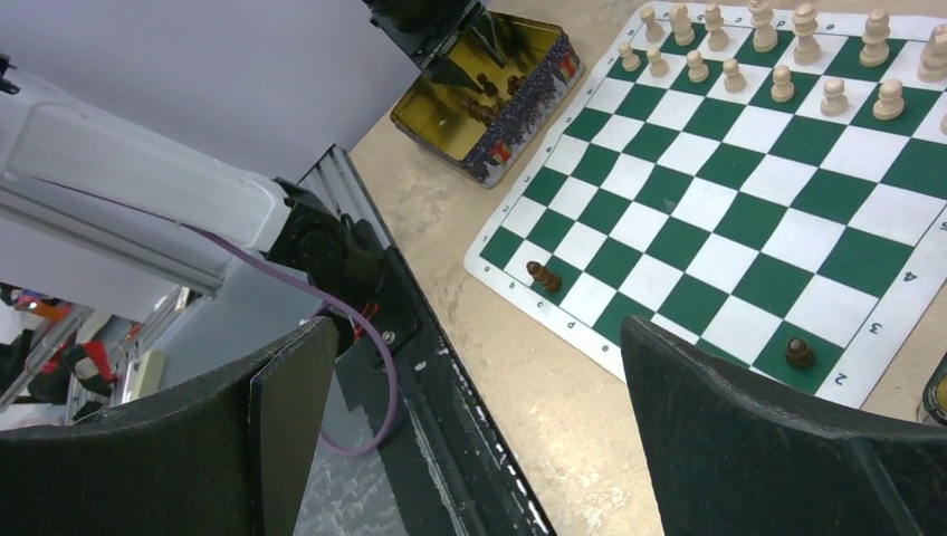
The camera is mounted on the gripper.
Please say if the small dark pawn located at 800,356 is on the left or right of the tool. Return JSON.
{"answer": "right"}
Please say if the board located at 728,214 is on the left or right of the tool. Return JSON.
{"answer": "right"}
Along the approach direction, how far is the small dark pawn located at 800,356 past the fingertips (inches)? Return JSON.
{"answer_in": 2.4}
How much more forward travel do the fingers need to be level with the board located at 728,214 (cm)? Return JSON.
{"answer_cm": 18.1}
